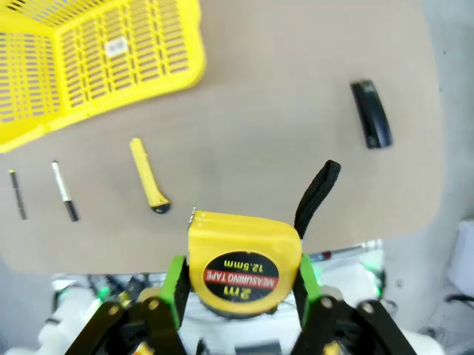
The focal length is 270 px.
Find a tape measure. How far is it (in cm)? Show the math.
Pixel: (244, 258)
Edges: (189, 259), (296, 271)
Apparent size = √((296 − 189)² + (271 − 259)²) = 108 px
True size ≈ 5.0 cm
Depth = focal length × true size / apparent size = 270 × 5.0 / 108 = 12.5 cm
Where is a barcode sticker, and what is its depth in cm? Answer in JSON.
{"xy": [115, 47], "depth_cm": 39.1}
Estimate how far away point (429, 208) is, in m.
0.431
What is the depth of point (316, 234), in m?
0.486
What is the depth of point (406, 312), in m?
1.274
